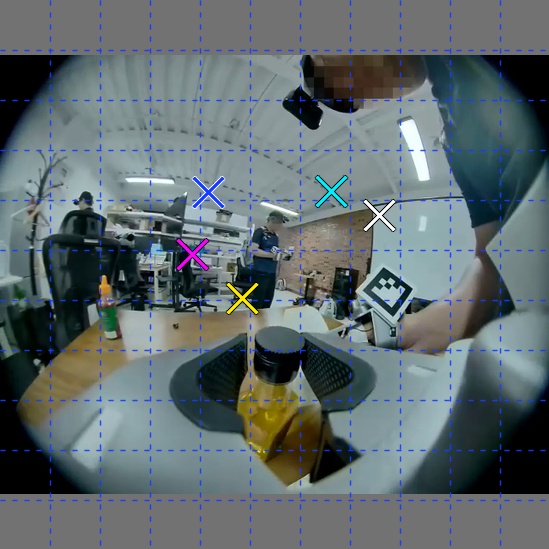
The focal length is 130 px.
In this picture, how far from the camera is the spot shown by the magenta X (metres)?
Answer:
2.71 m.
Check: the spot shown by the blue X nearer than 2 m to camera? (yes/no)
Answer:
No.
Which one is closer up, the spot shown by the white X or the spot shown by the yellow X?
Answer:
The spot shown by the white X.
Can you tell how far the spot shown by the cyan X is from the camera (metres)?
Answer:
2.84 m.
